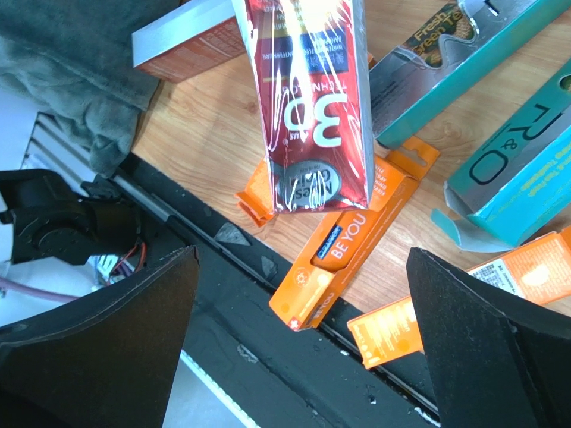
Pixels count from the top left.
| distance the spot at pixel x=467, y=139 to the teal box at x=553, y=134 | 3.0 inches |
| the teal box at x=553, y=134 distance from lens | 8.3 inches |
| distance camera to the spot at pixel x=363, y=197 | 8.1 inches |
